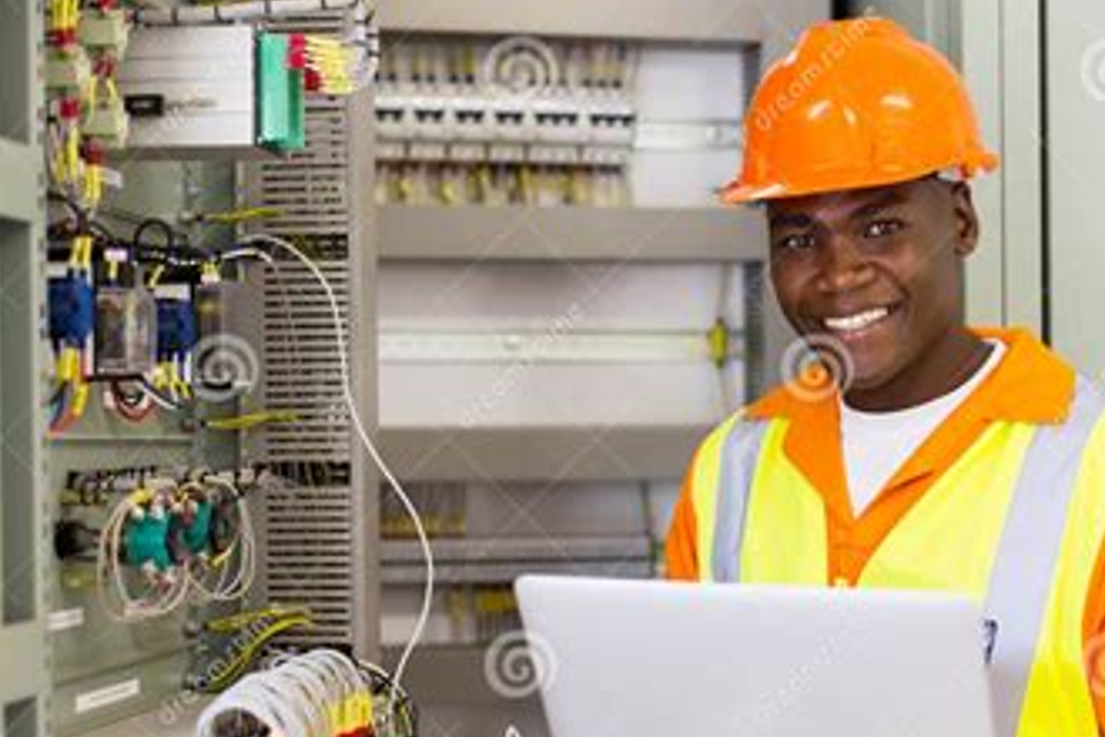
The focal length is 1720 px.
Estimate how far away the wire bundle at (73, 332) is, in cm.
189.6
